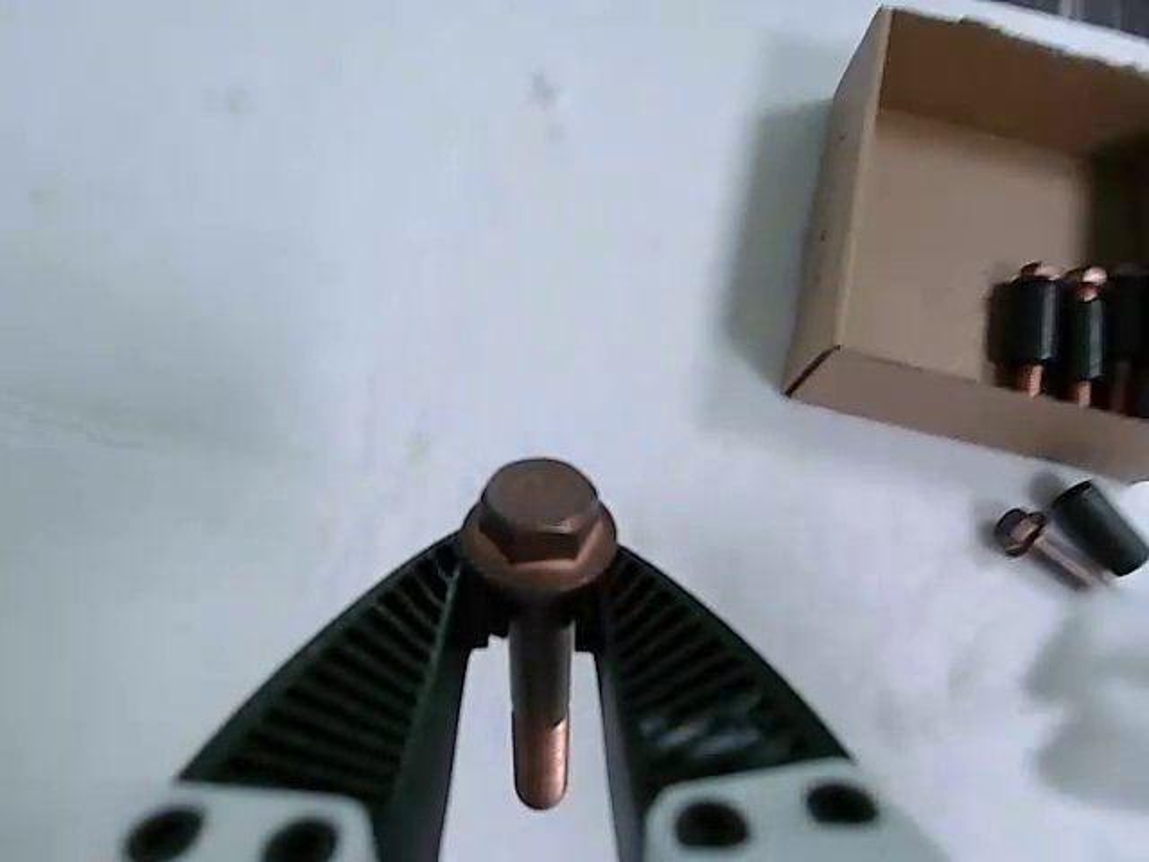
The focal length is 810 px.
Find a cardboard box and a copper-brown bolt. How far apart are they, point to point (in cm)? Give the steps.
Cardboard box: pixel (988, 151), depth ~ 37.0 cm
Copper-brown bolt: pixel (535, 537), depth ~ 11.3 cm
Offset across the image ~ 23.9 cm
Depth offset = 37.0 - 11.3 = 25.7 cm
Straight-line distance = sqrt(offset across the image**2 + depth offset**2) = sqrt(23.9**2 + 25.7**2) = 35.1 cm
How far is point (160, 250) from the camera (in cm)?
33.4
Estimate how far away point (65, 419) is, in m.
0.309
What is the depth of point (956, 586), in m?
0.311
